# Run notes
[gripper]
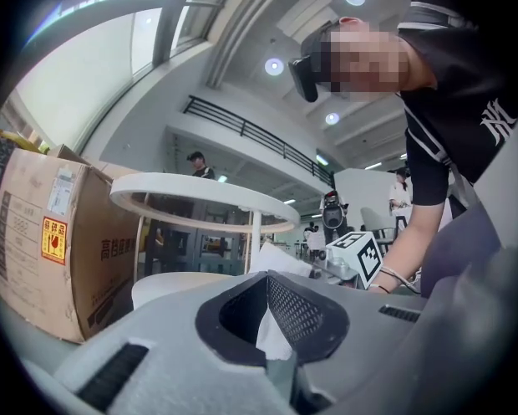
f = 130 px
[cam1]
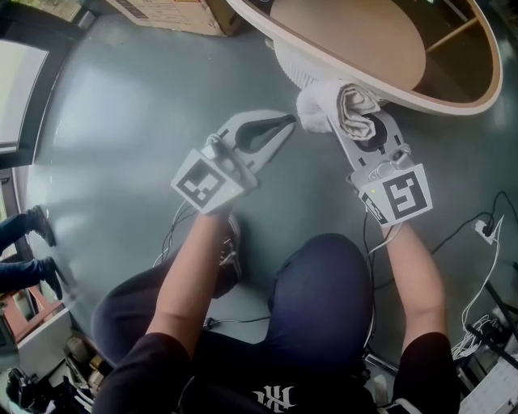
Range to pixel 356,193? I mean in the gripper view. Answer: That's 4.28m.
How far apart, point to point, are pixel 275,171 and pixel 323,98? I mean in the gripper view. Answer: That's roughly 4.41m.
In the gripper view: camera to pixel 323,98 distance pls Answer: Approximately 4.11m.
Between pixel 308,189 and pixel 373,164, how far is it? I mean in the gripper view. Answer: Best guess: 7.09m.
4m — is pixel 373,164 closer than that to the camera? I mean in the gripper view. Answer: No.
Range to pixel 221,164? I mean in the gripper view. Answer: Roughly 3.91m from the viewpoint.
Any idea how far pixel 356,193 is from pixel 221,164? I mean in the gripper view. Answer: The distance is about 5.24m.
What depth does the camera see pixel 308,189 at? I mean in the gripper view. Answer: It's about 4.34m away.
